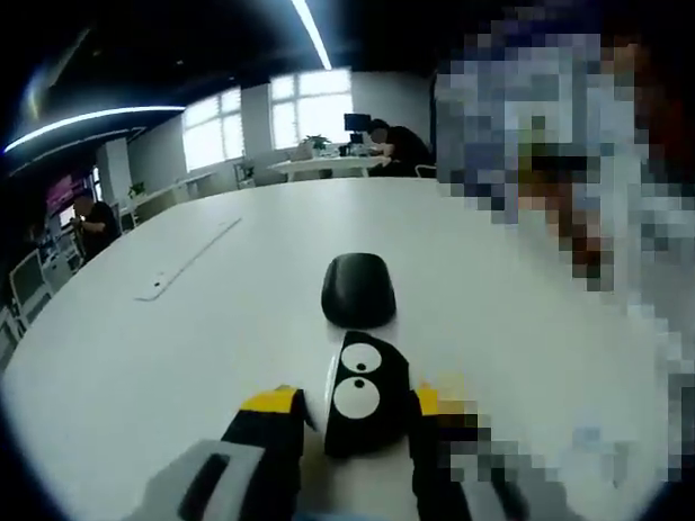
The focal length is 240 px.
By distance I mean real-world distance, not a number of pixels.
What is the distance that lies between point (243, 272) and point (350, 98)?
4.83 metres

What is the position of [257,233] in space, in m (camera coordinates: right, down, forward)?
(-0.154, -0.048, 0.385)

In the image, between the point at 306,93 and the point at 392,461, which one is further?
the point at 306,93

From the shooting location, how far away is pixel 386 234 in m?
0.34

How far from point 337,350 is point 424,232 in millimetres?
246

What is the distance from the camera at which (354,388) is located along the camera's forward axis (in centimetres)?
9.7

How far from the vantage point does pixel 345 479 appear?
7.9 cm

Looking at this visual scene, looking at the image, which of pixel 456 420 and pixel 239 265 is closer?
pixel 456 420

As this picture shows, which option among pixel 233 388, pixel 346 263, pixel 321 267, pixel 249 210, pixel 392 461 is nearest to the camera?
pixel 392 461

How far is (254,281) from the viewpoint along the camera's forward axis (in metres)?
0.25

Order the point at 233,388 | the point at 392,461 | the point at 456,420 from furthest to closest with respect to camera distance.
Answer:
the point at 233,388 > the point at 392,461 > the point at 456,420

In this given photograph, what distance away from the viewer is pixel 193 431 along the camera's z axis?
9.5cm

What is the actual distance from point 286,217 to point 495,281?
14.70 inches

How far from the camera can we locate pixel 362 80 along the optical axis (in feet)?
12.03

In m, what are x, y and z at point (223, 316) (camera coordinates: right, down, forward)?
(-0.116, 0.050, 0.196)

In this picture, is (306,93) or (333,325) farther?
(306,93)

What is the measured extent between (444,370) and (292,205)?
48.3cm

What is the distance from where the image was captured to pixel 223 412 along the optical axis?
11.2 centimetres

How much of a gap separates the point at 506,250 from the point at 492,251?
0.03 metres

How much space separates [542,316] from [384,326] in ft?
0.51

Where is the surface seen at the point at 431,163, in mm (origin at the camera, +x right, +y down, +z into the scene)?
(865, -1023, 2222)

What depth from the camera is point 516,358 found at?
0.13 metres

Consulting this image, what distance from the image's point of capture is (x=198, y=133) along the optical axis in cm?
404.3
